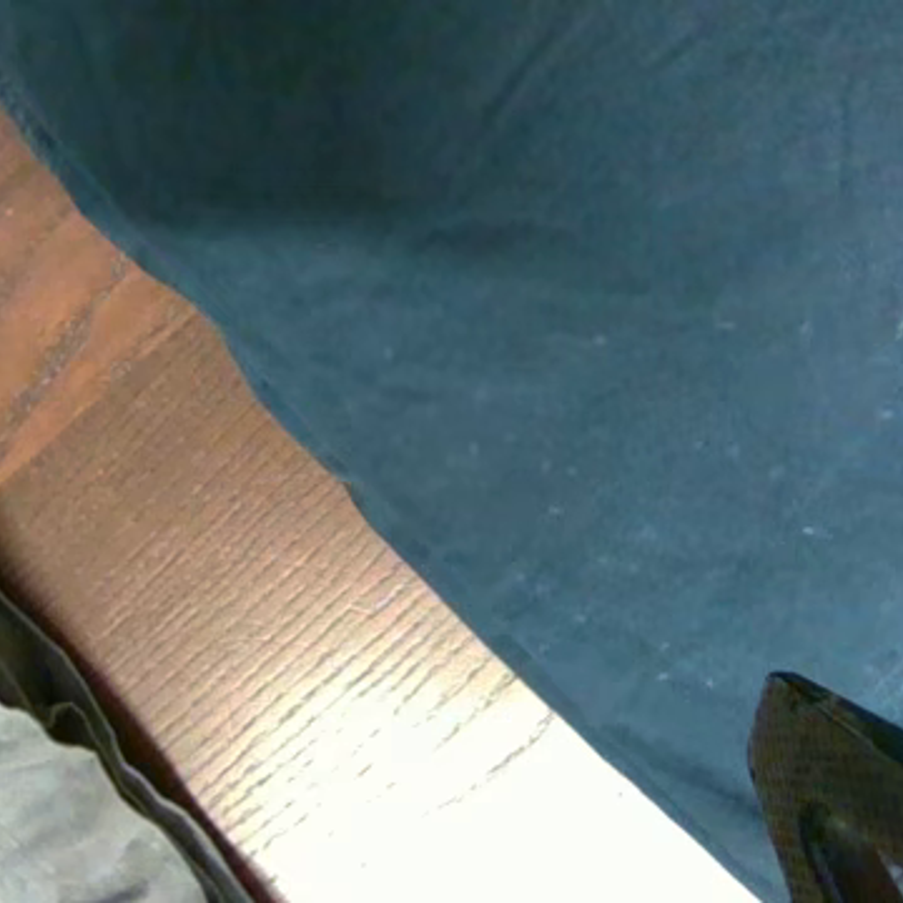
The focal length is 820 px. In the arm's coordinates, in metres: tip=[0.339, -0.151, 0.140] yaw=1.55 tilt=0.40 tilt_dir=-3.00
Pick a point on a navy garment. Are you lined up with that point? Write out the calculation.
Navy garment: pixel (665, 274)
Spot straight below the gripper: (379, 545)
Gap right in the image ≈ 0.077 m
Gap up in the image ≈ 0.078 m
Image right, in the arm's axes = (cos(yaw), sin(yaw)) = (cos(1.55), sin(1.55)) = (0.021, 1.000)
Image up, in the arm's axes = (-sin(yaw), cos(yaw)) = (-1.000, 0.021)
Move = gap right * image right + gap up * image up = 0.077 * (0.021, 1.000) + 0.078 * (-1.000, 0.021) = (-0.076, 0.079) m
Target = tip + move = (0.339, -0.151) + (-0.076, 0.079) = (0.263, -0.072) m
Distance to move = sqrt((-0.076)^2 + 0.079^2) = 0.110 m
Lined up (within 0.02 m)? 0.110 >= 0.02, so no
